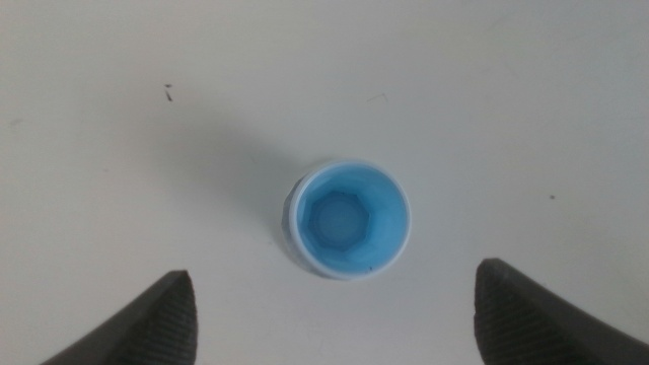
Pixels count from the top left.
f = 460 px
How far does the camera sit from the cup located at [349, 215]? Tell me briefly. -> It's about 34.5 centimetres away.
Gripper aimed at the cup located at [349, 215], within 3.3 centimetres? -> no
